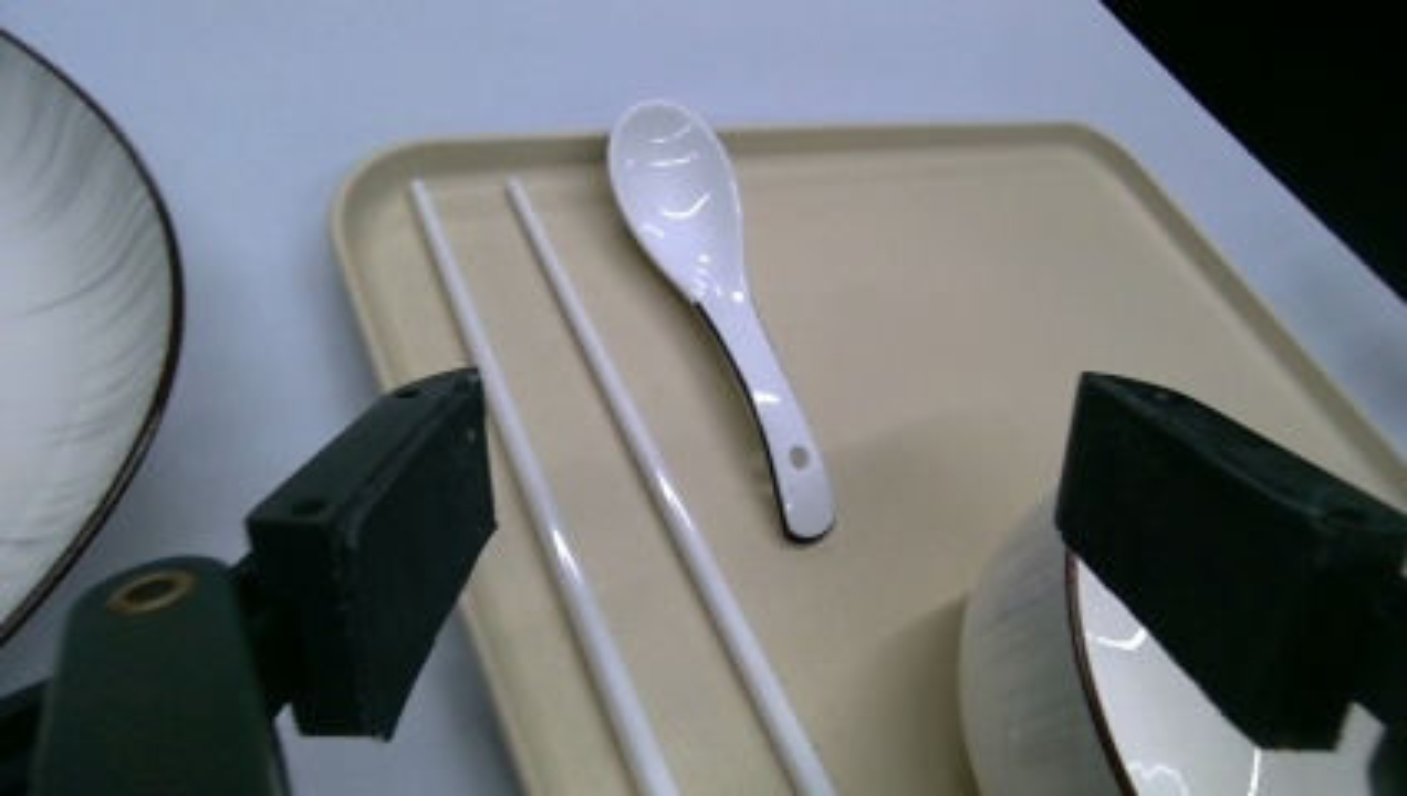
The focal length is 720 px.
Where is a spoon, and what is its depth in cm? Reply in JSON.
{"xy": [671, 170], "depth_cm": 21.7}
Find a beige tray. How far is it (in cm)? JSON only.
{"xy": [980, 263], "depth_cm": 28.6}
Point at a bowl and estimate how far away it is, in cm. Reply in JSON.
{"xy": [91, 260], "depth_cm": 13.9}
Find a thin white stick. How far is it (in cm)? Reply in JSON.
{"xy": [589, 621], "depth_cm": 15.1}
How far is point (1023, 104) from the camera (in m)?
0.39
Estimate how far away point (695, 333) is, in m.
0.21
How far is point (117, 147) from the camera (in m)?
0.14
